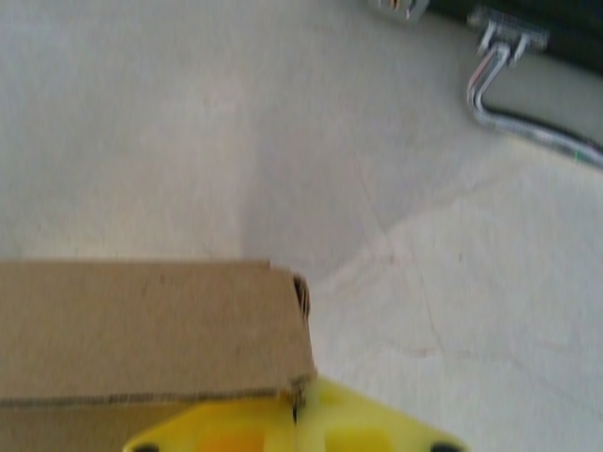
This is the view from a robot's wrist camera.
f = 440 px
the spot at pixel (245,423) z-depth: 7.1 centimeters
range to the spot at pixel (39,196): 23.7 centimeters
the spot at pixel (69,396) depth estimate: 6.9 centimeters
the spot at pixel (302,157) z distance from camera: 23.1 centimeters
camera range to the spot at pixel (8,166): 23.6 centimeters
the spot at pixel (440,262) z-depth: 23.4 centimeters
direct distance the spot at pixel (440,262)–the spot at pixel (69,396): 19.8 centimeters
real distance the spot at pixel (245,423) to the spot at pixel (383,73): 19.7 centimeters
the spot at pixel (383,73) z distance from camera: 22.6 centimeters
